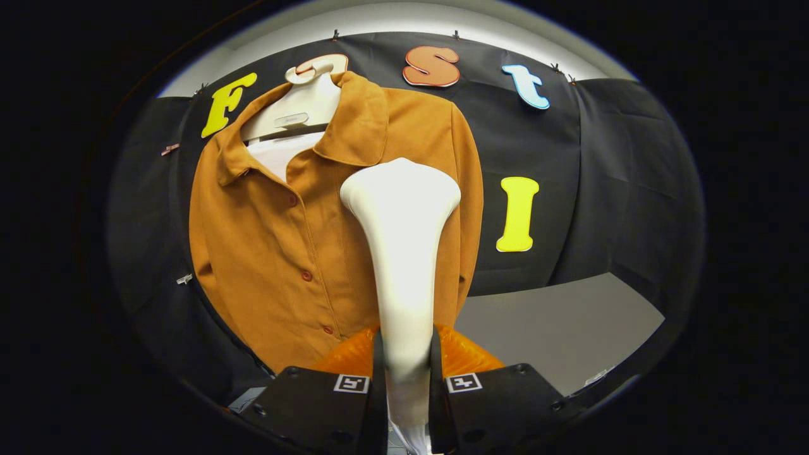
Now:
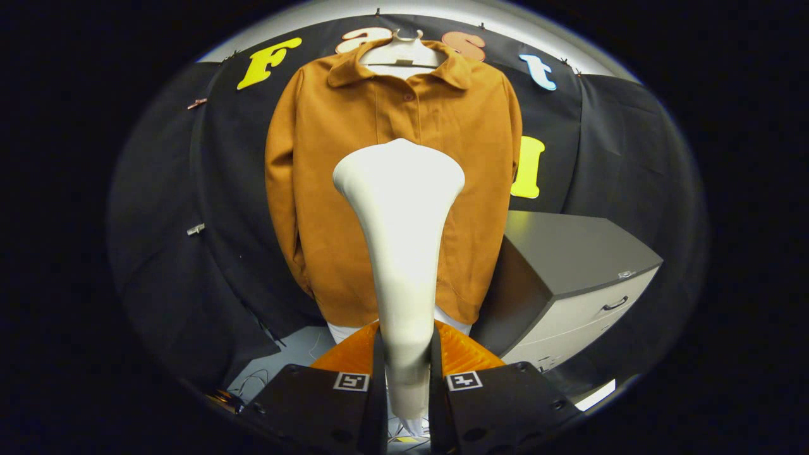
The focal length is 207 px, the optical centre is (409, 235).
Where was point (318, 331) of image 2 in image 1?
hidden
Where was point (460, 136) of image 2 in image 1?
hidden
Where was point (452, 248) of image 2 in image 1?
hidden
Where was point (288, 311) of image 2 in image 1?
hidden
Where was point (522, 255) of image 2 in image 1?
hidden
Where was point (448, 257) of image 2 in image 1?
hidden
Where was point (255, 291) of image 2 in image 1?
hidden
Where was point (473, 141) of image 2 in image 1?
hidden
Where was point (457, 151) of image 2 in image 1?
hidden
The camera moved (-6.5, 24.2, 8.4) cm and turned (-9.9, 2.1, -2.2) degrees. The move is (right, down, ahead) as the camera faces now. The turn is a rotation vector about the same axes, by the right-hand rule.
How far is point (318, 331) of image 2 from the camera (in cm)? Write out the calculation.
In image 1: hidden, so can't triangulate
Depth by eye ~ 117.5 cm
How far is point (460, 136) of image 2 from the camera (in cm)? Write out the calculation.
In image 1: hidden, so can't triangulate
Depth by eye ~ 26.5 cm
